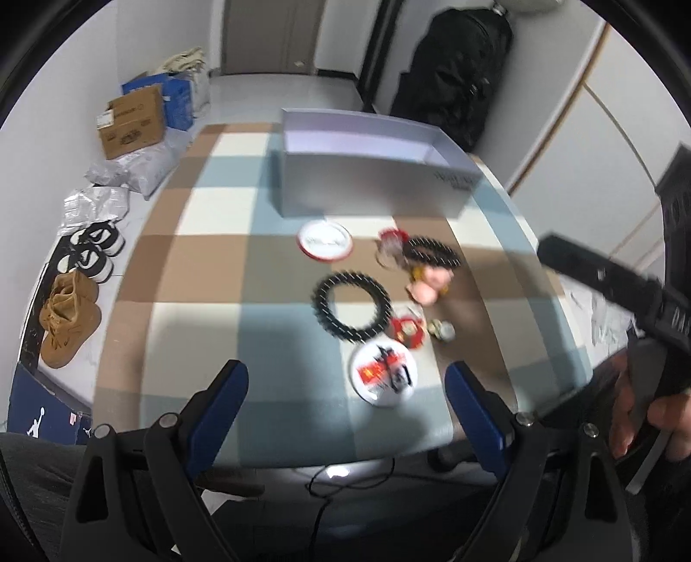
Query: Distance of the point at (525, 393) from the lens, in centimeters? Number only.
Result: 16.6
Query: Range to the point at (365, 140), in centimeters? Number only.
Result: 25.7
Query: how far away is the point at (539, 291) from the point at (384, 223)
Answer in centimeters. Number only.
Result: 18.4
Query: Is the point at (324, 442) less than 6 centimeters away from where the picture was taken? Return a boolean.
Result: False
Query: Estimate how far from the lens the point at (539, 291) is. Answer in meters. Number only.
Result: 0.232
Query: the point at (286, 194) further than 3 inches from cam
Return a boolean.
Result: True
